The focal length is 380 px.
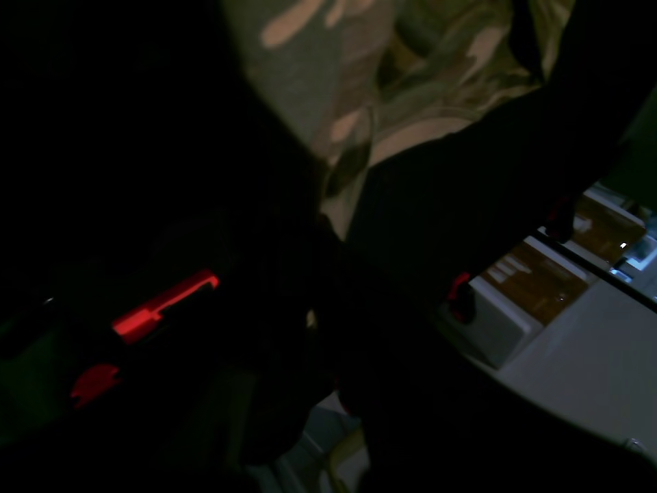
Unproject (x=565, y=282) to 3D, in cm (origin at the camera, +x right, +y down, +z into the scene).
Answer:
(107.1, 16.3, 177.7)

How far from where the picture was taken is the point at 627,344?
6.024 ft

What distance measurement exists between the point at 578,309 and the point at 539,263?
358 mm

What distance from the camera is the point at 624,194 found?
75.4 cm

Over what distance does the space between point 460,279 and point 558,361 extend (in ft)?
5.21

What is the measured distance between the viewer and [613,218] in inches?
74.39

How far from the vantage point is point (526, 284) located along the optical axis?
1.79 m

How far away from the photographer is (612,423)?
5.328ft

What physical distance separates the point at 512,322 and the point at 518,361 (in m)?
0.27

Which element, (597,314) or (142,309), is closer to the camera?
(142,309)

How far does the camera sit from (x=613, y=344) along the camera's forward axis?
6.039 feet

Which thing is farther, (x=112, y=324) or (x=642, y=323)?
(x=642, y=323)

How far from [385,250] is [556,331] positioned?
6.312 feet

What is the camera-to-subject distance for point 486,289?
1783mm

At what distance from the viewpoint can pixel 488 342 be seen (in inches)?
73.34

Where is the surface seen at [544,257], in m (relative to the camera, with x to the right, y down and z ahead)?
(1.032, 0.050, 1.876)
